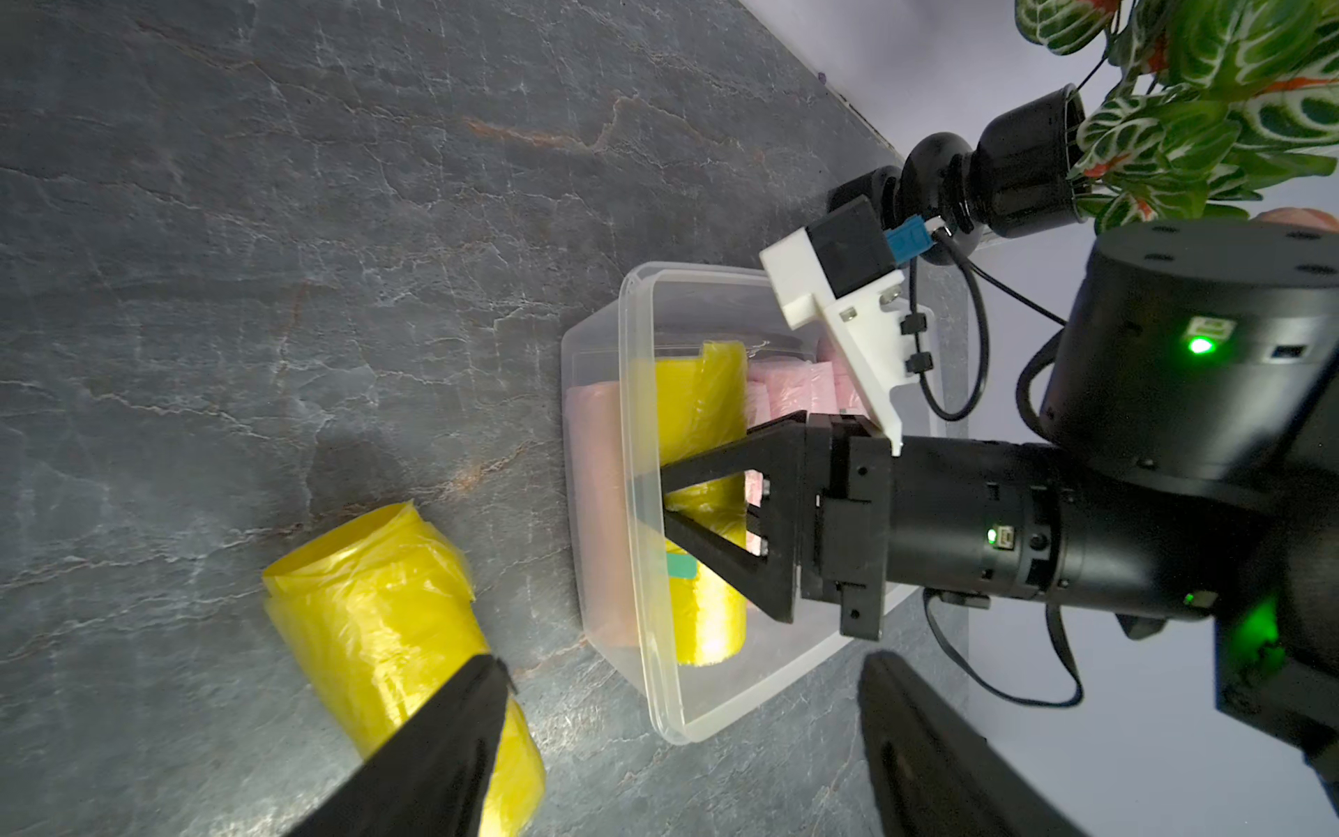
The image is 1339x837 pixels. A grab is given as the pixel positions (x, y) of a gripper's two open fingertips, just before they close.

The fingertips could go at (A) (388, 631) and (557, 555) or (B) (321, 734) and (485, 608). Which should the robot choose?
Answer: B

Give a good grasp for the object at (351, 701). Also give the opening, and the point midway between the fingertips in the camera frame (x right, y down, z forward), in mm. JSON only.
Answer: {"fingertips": [[265, 686], [477, 541]], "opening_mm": 83, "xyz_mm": [-119, 74, 193]}

